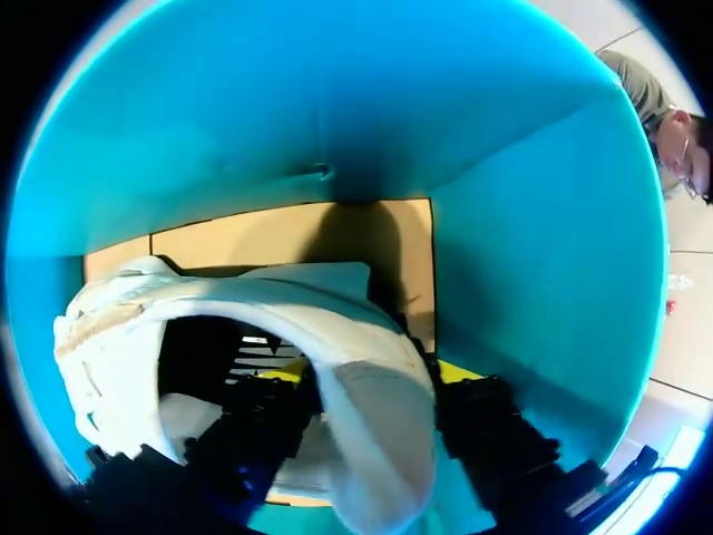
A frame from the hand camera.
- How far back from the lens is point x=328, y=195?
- It's roughly 12.1 cm from the lens.
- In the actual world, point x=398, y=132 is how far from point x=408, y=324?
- Close to 11.8 cm.
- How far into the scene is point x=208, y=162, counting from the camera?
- It's roughly 5.8 cm from the lens.
